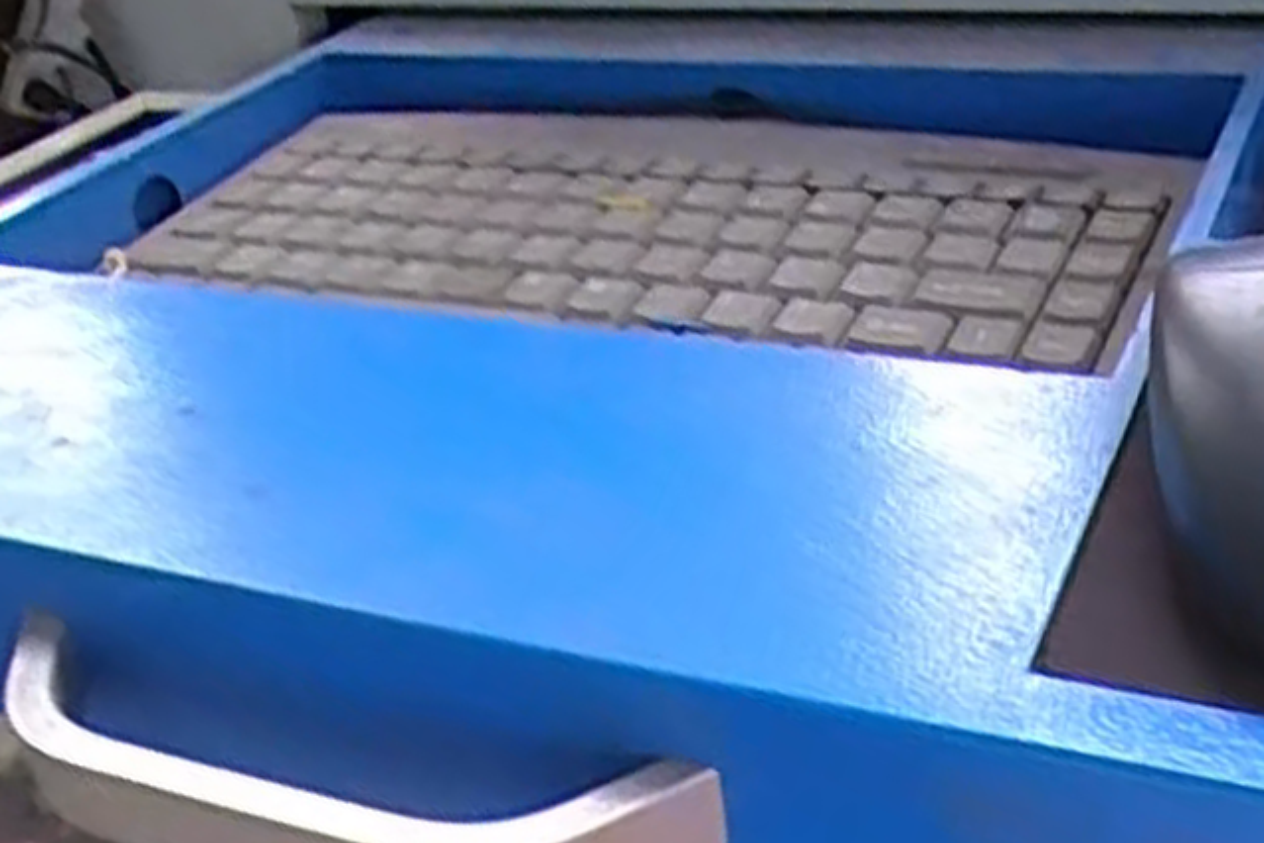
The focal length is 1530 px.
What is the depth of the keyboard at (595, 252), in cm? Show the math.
Edge pixels: (228, 178), (1150, 266)
Real size ≈ 25.2 cm
Size in pixels = √((1150 - 228)² + (266 - 178)²) = 926 px
Depth = focal length · real size / size in pixels = 1530 · 25.2 / 926 = 41.6 cm
